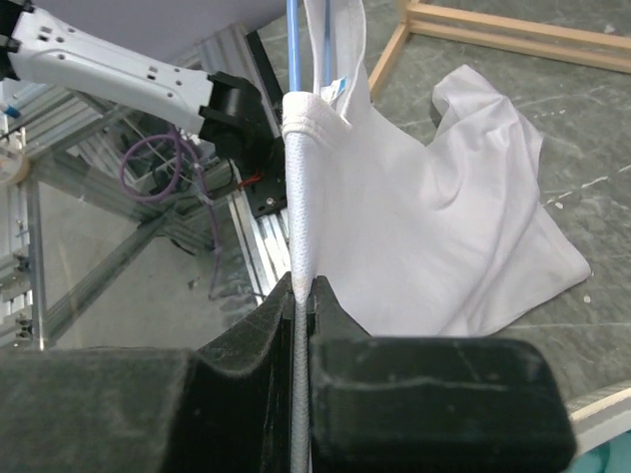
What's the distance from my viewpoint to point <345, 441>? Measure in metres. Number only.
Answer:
0.029
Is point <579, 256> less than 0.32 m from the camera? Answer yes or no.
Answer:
no
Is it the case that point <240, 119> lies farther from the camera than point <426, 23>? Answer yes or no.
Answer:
no
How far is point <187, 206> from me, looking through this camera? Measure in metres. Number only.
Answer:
1.211
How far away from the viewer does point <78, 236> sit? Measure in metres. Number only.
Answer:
0.864
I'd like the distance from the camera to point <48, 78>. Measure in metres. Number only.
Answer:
0.419
